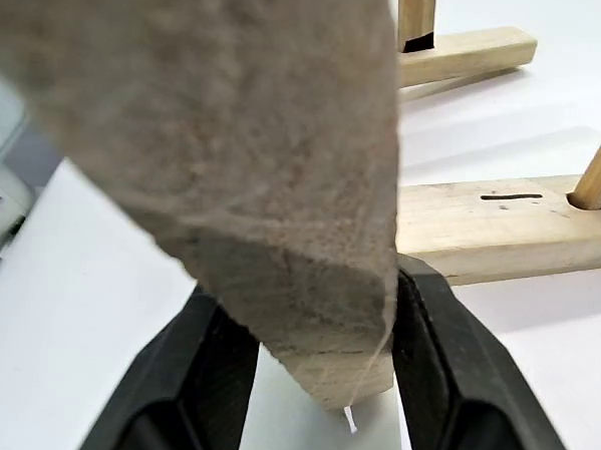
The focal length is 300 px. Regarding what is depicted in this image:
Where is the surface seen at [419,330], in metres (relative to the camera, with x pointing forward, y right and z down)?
(0.058, 0.024, 0.021)

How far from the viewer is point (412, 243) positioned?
0.131 m

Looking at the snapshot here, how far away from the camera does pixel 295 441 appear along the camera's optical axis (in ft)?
0.330

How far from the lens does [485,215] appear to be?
13.6 centimetres

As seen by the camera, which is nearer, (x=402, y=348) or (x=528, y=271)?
(x=402, y=348)

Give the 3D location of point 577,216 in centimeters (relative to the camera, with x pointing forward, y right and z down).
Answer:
(13.1, 12.5, -0.4)

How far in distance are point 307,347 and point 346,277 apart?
0.023 m

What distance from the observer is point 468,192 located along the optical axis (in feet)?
0.488

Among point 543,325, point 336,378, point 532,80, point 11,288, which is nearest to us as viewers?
point 336,378

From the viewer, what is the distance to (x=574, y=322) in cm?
11.3

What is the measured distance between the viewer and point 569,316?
11.5cm

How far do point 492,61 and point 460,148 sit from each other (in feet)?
0.368

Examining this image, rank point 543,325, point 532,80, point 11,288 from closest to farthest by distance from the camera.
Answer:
1. point 543,325
2. point 11,288
3. point 532,80

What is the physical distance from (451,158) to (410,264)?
0.500 feet

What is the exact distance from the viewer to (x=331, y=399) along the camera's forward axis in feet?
0.327

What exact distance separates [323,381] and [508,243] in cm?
9.8

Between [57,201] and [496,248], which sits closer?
[496,248]

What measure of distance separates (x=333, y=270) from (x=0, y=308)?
0.207m

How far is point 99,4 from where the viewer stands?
0.111 feet

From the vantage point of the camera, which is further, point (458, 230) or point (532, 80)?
point (532, 80)

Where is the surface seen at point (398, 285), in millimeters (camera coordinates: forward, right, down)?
(68, 23, 14)

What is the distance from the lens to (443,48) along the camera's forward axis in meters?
0.253
